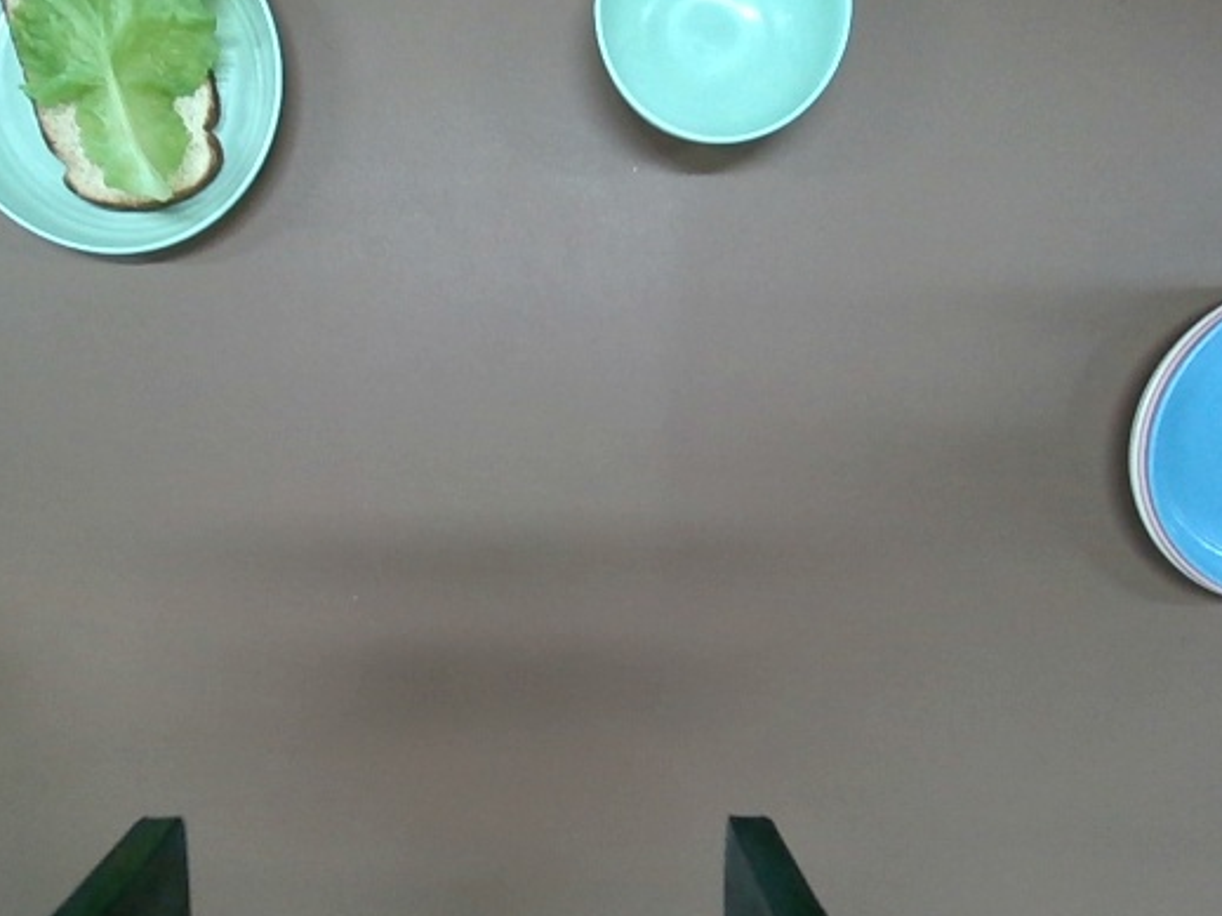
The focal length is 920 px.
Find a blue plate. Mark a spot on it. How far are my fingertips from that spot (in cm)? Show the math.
Where the fingertips would meet: at (458, 838), depth ≈ 16.4 cm
Blue plate: at (1204, 448), depth ≈ 55.1 cm
Ahead = object depth - fingertip depth = 55.1 - 16.4 = 38.7 cm
Right of the fingertips ≈ 43.0 cm
Down from the fingertips ≈ -8.9 cm
Straight-line distance = sqrt(ahead^2 + right^2 + down^2) = sqrt(38.7^2 + 43.0^2 + (-8.9)^2) = 58.5 cm
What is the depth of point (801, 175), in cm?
54.0
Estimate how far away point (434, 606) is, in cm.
58.1
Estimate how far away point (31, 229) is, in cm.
52.5
